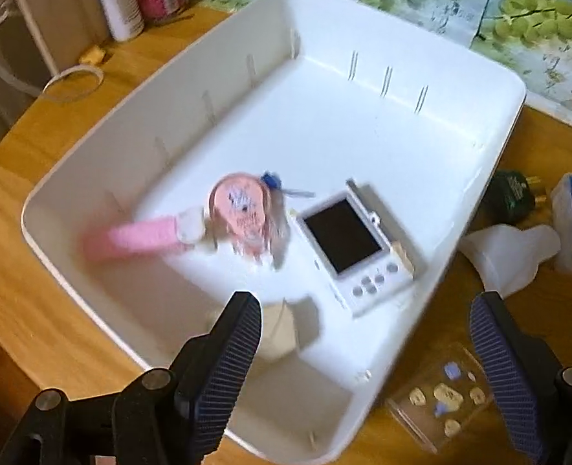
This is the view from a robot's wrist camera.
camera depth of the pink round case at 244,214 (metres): 0.295
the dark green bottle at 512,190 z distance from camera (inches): 10.5
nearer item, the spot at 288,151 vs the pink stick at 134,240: pink stick at 134,240
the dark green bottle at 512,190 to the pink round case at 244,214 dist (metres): 0.205
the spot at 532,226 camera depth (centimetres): 29.1
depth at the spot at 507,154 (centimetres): 32.7
